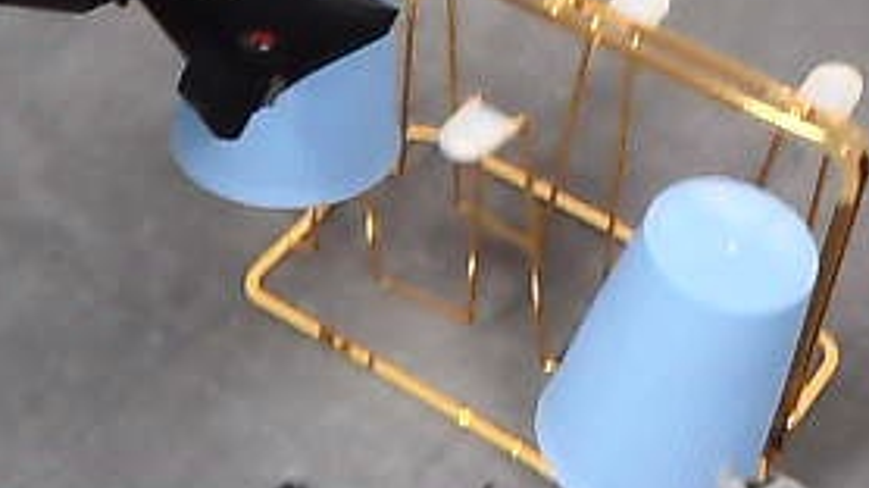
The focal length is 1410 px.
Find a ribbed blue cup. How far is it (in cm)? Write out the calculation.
Location: (661, 398)
Edges: (592, 307), (777, 405)
Span in the image = sqrt((777 - 592)^2 + (405 - 307)^2) = 209 px
Physical span ≈ 6.7 cm
Depth = focal length * physical span / span in the image = 1410 * 6.7 / 209 = 45.2 cm
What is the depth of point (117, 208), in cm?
61.8
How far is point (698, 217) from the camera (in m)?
0.435
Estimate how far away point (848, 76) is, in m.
0.489
